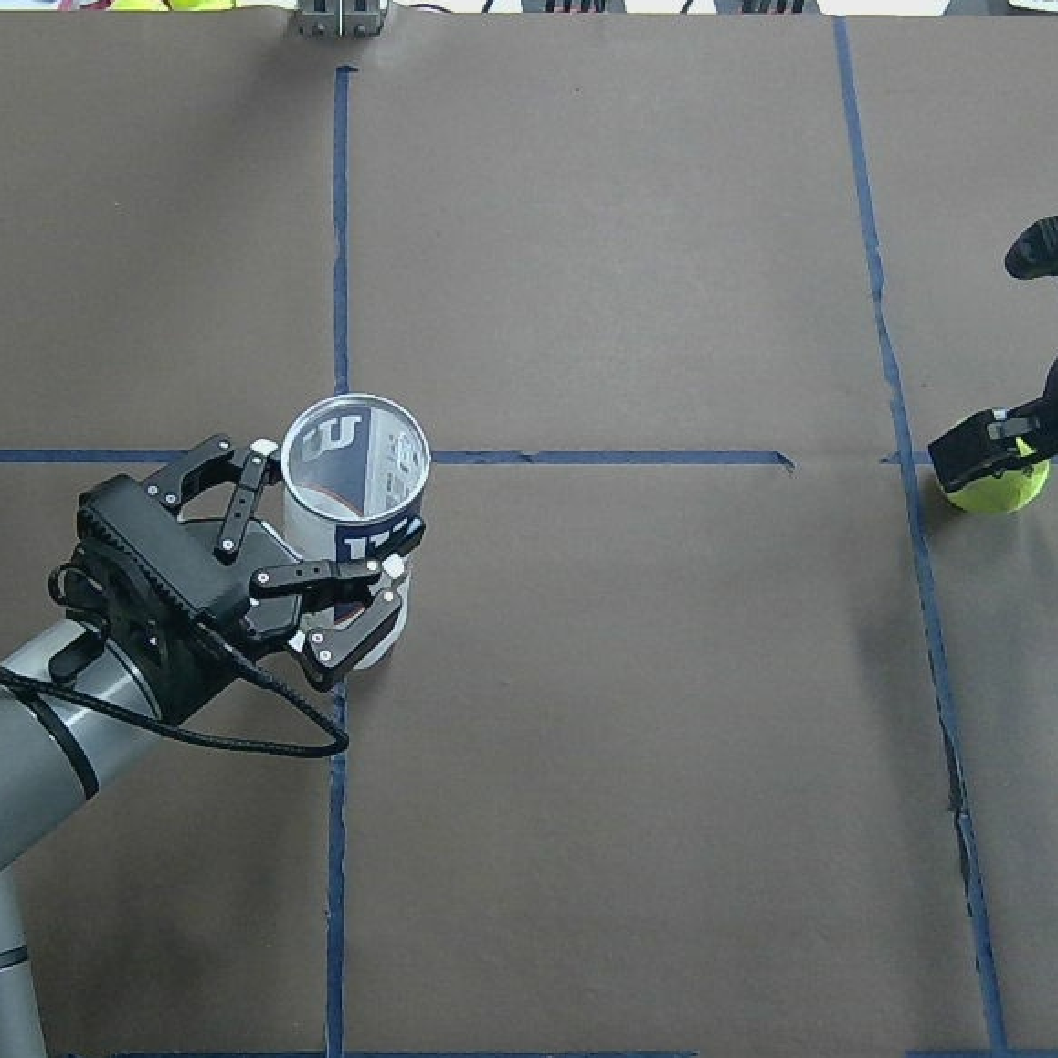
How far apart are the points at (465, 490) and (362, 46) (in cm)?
39.6
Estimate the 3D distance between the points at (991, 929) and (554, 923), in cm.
26.8
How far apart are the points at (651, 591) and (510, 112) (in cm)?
41.1
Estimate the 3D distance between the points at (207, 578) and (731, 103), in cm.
71.0
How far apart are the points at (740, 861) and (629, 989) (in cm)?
10.7
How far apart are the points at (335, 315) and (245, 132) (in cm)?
18.1
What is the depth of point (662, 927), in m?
0.788
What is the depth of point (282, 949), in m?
0.781
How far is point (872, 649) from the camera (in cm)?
85.4
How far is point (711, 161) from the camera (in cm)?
98.8
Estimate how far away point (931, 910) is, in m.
0.789
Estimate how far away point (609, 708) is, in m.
0.831
